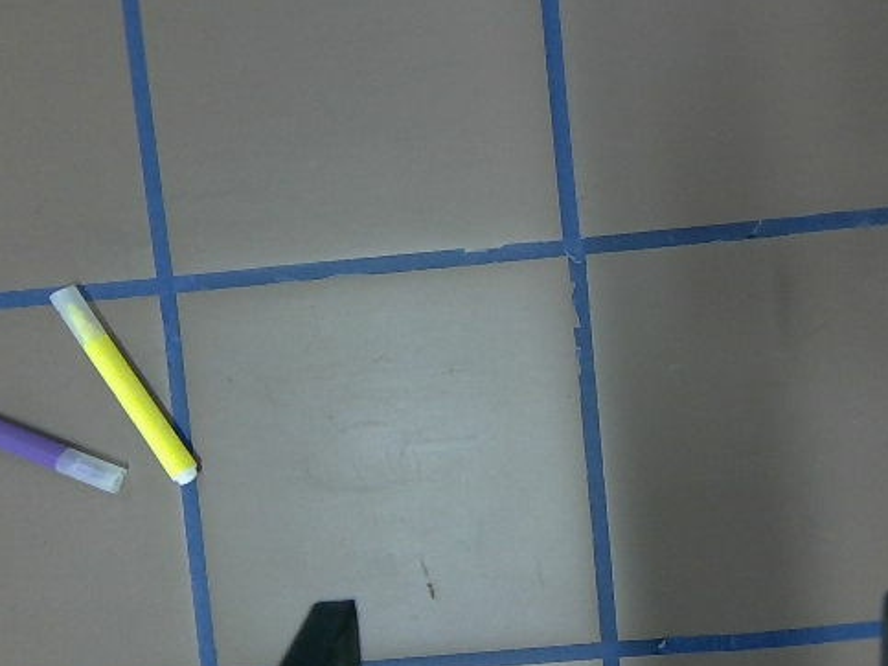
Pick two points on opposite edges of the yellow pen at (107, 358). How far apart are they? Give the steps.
Physical size ≈ 13.5 cm
Edge pixels: (60, 289), (191, 480)
Size in the image = sqrt((191 - 60)^2 + (480 - 289)^2) = 232 px
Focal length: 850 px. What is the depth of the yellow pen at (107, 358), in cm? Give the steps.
Depth = focal length * physical size / size in the image = 850 * 13.5 / 232 = 49.5 cm
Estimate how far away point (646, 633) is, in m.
0.50
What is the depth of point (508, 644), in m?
0.50
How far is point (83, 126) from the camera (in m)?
0.49
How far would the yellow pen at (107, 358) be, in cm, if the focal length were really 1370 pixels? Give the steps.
Depth = focal length * physical size / size in the image = 1370 * 13.5 / 232 = 79.7 cm
